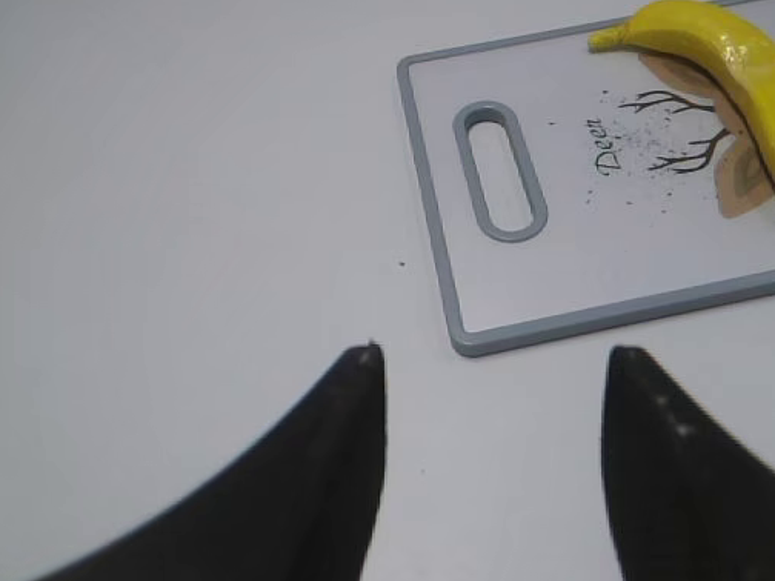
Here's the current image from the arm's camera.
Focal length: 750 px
Right or left: which way to slide the gripper toward the board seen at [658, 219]? Answer: Right
How far is the banana laterally from where the fingertips are, in centimeters? Roughly is fine. Spell it out. Answer: Sixteen centimetres to the right
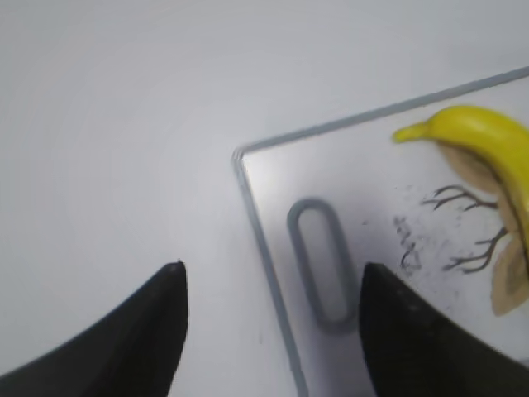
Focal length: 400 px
Right or left: which way to slide the gripper toward the banana? Answer: Right
